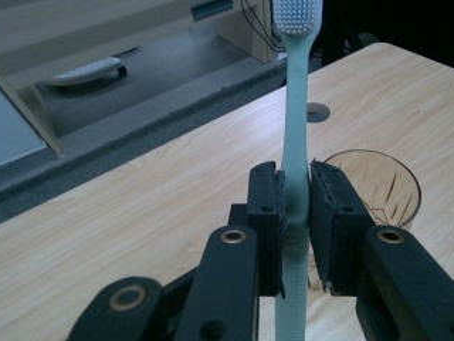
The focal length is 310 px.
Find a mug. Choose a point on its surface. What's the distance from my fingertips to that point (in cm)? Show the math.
Where the fingertips would meet: at (288, 191), depth: about 11.4 cm
Mug: at (373, 188), depth: about 26.5 cm
Ahead = object depth - fingertip depth = 26.5 - 11.4 = 15.1 cm
Right of the fingertips: about 8.6 cm
Down from the fingertips: about 0.8 cm
Distance = sqrt(ahead^2 + right^2 + down^2) = sqrt(15.1^2 + 8.6^2 + 0.8^2) = 17.4 cm
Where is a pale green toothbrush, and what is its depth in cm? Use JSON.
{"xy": [295, 128], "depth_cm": 9.9}
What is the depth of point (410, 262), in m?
0.063
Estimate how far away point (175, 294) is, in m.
0.064
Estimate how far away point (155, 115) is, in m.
1.439
